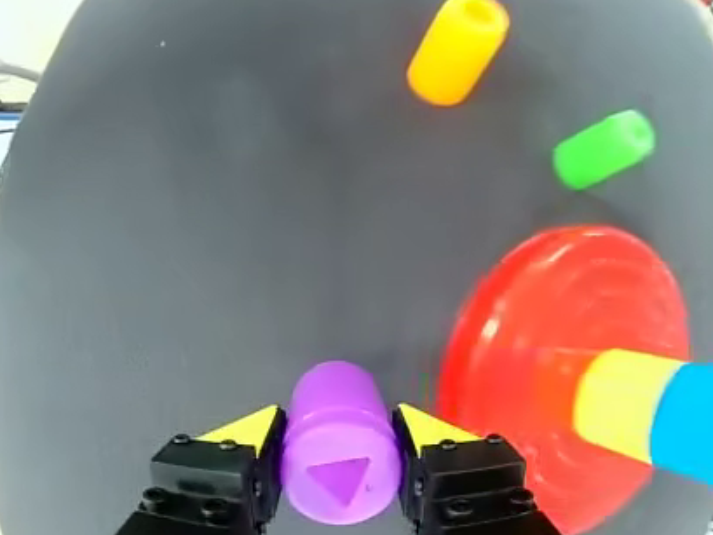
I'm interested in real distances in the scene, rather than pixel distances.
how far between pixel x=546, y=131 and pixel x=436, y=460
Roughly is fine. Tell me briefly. Pixel x=546, y=131 and pixel x=436, y=460 are 18 centimeters apart.
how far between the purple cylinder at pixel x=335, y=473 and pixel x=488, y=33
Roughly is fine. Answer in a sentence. The purple cylinder at pixel x=335, y=473 and pixel x=488, y=33 are 16 centimeters apart.
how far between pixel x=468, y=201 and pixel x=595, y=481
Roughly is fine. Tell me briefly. Pixel x=468, y=201 and pixel x=595, y=481 are 16 centimeters apart.
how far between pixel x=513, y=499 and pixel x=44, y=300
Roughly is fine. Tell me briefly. Pixel x=513, y=499 and pixel x=44, y=300 are 21 centimeters apart.
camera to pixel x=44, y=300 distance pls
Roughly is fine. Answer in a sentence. Seen from the camera, pixel x=44, y=300 lies at a depth of 14 centimeters.
